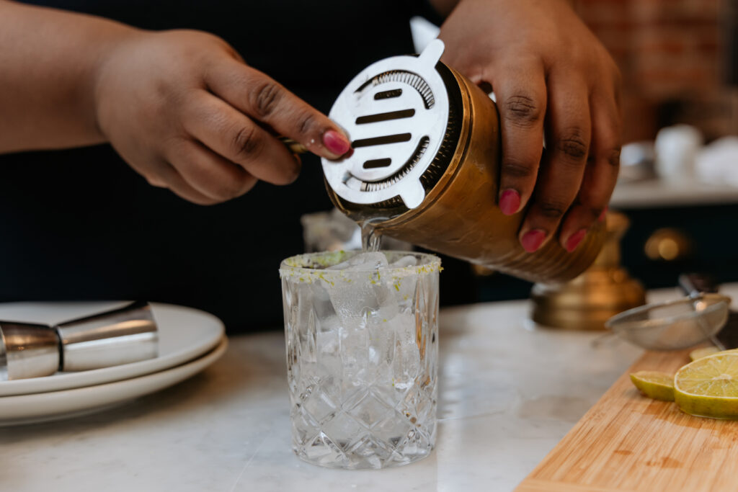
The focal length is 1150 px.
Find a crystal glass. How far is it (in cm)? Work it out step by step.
Position in the image: (362, 356)
Edges: (357, 253), (364, 467)
Size in pixels = √((364 - 357)² + (467 - 253)²) = 214 px
True size ≈ 10.4 cm
Depth = focal length × true size / size in pixels = 1150 × 10.4 / 214 = 55.9 cm
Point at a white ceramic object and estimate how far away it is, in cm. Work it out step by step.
Position in the image: (677, 152)
Edges: (671, 181), (683, 124)
Size in pixels = √((683 - 671)² + (181 - 124)²) = 58 px
True size ≈ 8.4 cm
Depth = focal length × true size / size in pixels = 1150 × 8.4 / 58 = 166.6 cm
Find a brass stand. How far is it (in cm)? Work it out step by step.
Position in the image: (591, 288)
Edges: (545, 325), (628, 225)
Size in pixels = √((628 - 545)² + (325 - 225)²) = 130 px
True size ≈ 9.2 cm
Depth = focal length × true size / size in pixels = 1150 × 9.2 / 130 = 81.4 cm
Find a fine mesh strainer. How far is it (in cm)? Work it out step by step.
Position in the image: (673, 322)
Edges: (608, 328), (728, 312)
Size in pixels = √((728 - 608)² + (328 - 312)²) = 121 px
True size ≈ 7.2 cm
Depth = focal length × true size / size in pixels = 1150 × 7.2 / 121 = 68.4 cm
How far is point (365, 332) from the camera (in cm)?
55.0
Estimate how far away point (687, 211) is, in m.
1.519
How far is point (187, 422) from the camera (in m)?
0.626
